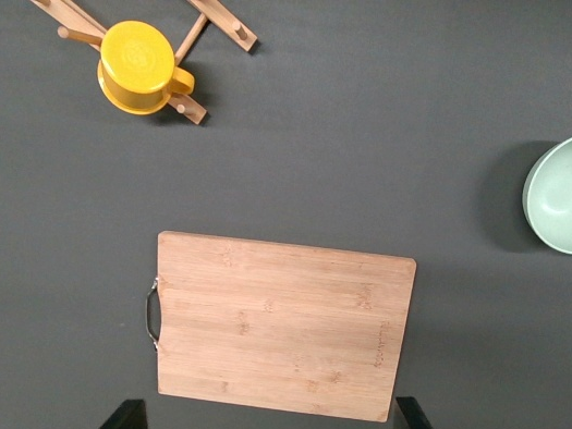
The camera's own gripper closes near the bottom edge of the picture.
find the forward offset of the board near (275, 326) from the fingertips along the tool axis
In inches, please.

15.6 inches forward.

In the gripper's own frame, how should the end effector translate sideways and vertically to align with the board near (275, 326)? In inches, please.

0.9 inches left, 2.1 inches down.

